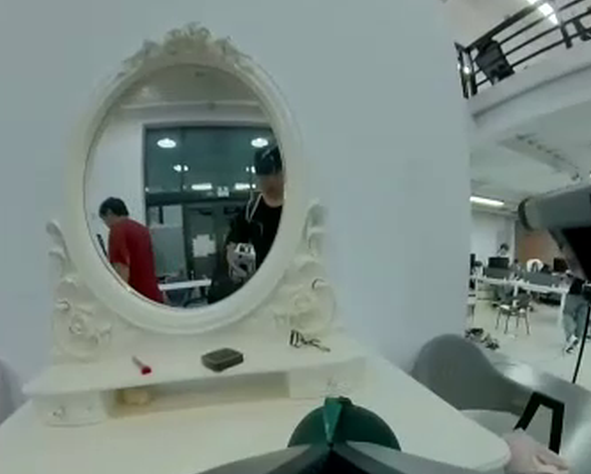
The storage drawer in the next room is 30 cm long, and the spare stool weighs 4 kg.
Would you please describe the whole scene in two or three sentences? A pale vanity with a decorative framed mirror stands against a white wall, and its shelf holds a small red item, a dark rectangular case and another small dark object. The mirror reflects a person in a red top and another in dark clothing and a cap. To the right there is a grey chair, with desks, chairs and a railed upper level further back.
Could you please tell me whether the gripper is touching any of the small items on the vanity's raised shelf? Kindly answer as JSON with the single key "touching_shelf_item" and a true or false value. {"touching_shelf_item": false}
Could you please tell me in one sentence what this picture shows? The picture shows a cream-coloured vanity table with an ornate oval mirror and a few small items on its shelf, with an open indoor workspace visible to the right.
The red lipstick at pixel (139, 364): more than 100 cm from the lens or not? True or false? False.
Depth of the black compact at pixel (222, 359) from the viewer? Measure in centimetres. 46.7 cm.
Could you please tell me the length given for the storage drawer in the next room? The storage drawer in the next room is 30 cm long.
